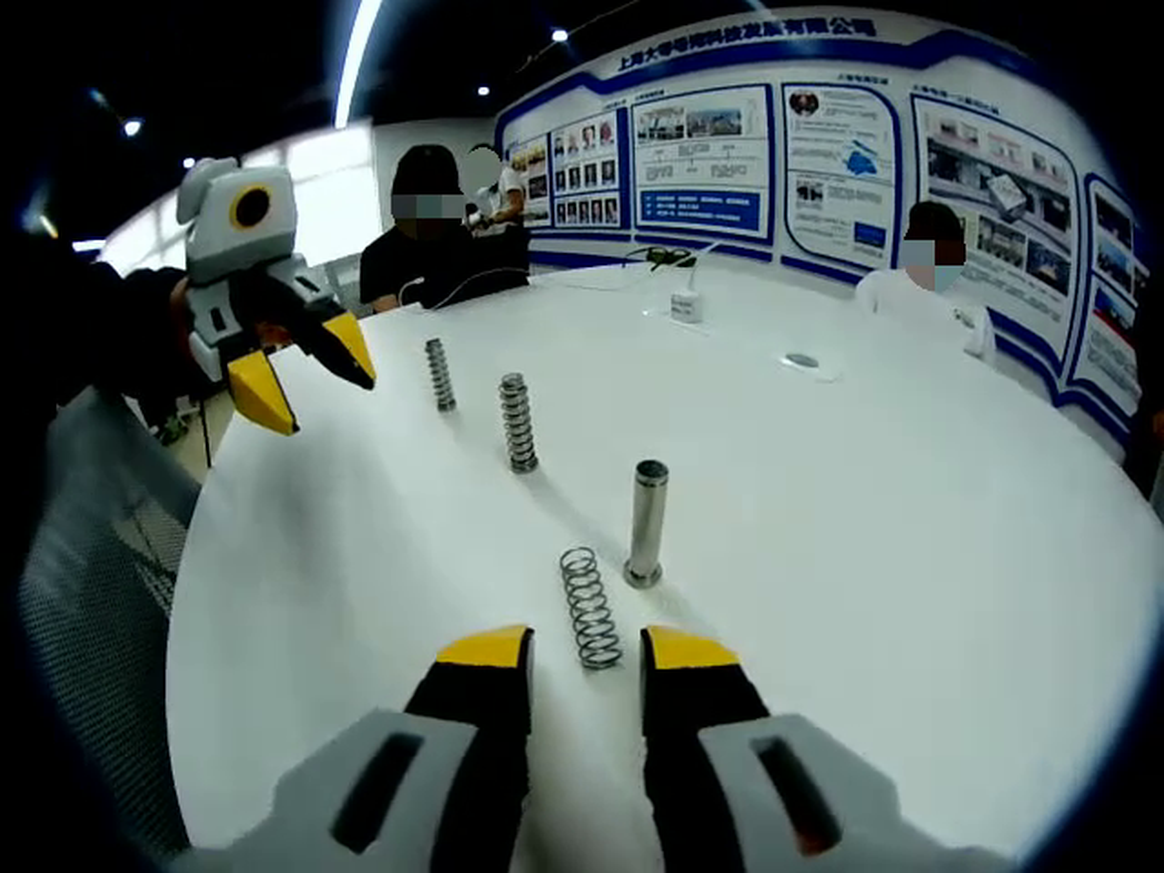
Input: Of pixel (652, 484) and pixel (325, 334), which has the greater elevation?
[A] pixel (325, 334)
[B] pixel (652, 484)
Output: [A]
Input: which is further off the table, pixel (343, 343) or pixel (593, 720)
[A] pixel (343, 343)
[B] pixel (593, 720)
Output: [A]
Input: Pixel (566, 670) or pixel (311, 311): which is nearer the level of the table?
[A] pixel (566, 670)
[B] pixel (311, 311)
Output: [A]
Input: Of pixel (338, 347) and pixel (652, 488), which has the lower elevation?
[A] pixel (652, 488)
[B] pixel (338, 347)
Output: [A]
